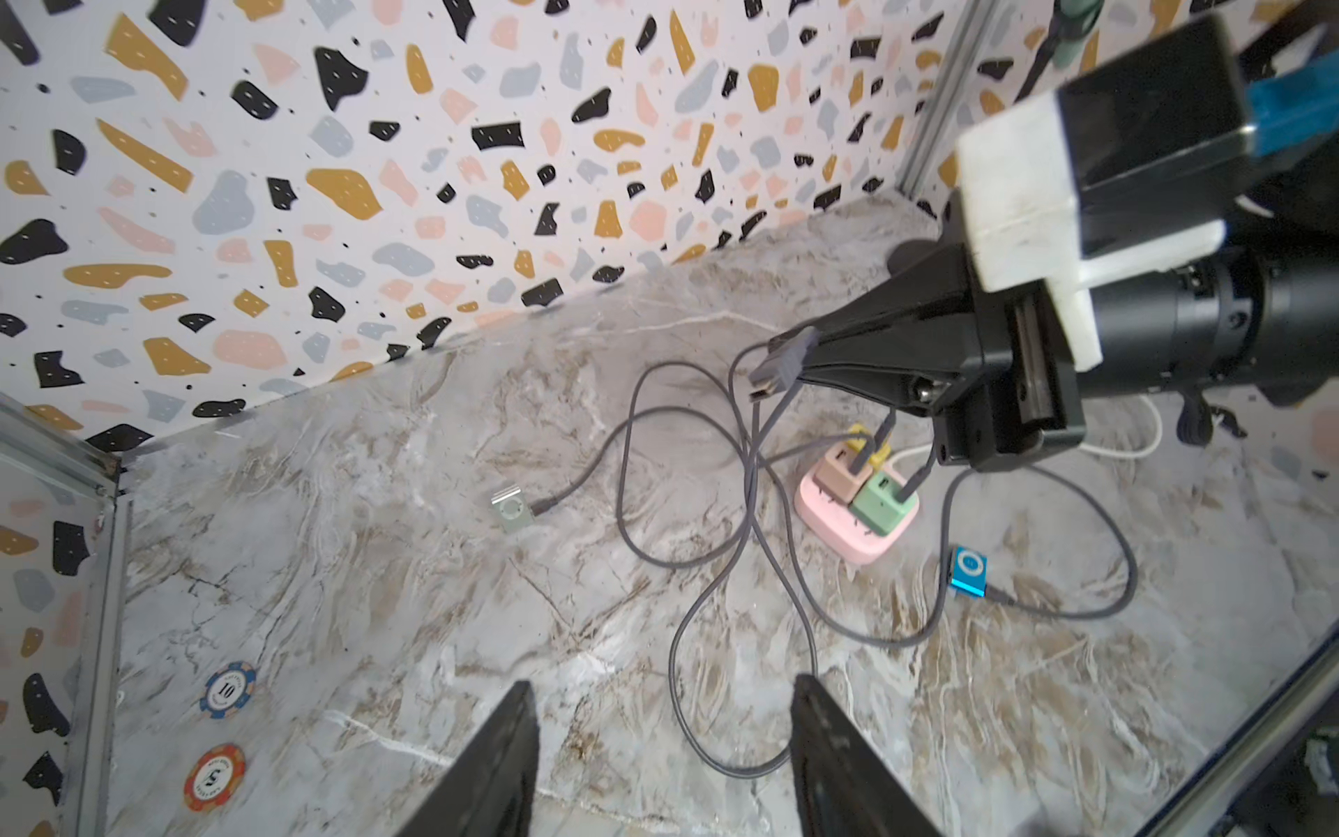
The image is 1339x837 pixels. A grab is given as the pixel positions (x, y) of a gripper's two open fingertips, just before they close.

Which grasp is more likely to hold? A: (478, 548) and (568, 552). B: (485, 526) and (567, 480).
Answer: B

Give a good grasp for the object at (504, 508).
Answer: [[483, 517], [561, 517]]

